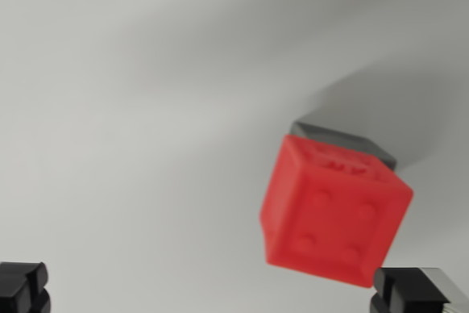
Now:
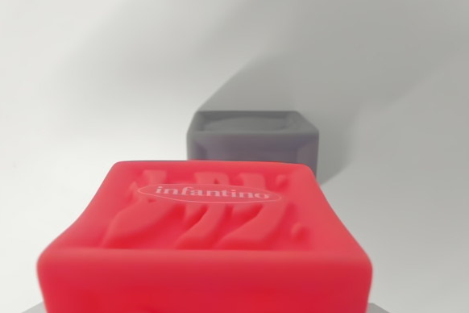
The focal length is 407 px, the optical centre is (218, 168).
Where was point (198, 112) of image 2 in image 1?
[297, 123]
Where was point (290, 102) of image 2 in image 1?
[365, 132]
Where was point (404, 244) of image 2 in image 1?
[414, 253]
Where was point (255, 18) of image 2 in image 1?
[360, 66]
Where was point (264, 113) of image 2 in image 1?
[346, 135]
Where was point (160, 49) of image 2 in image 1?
[285, 70]
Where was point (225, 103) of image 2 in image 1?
[318, 121]
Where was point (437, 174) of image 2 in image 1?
[453, 208]
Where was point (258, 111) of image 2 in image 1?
[341, 132]
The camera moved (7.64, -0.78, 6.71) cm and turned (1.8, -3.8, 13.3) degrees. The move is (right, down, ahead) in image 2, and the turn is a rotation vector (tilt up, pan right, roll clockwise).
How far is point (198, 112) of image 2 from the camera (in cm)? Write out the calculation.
In image 1: (297, 123)
Lens distortion: small
With the camera's turn undone = (297, 123) rotated by (-1.8, 3.8, -13.3) degrees = (314, 115)
Shift in x = 314 − 198 = 116 px
Pixels from centre = 314 − 218 = 96 px
Depth = (focal length × move right − pixels from centre × move ahead) ÷ shift = (407 × 7.64 − 96 × 6.71) ÷ 116 = (3109.48 − 644.16) ÷ 116 = 2465.32 ÷ 116 = 21.3 cm
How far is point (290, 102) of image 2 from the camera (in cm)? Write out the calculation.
In image 1: (365, 132)
Lens distortion: small
With the camera's turn undone = (365, 132) rotated by (-1.8, 3.8, -13.3) degrees = (384, 107)
Shift in x = 384 − 290 = 94 px
Pixels from centre = 384 − 218 = 166 px
Depth = (focal length × move right − pixels from centre × move ahead) ÷ shift = (407 × 7.64 − 166 × 6.71) ÷ 94 = (3109.48 − 1113.86) ÷ 94 = 1995.62 ÷ 94 = 21.2 cm
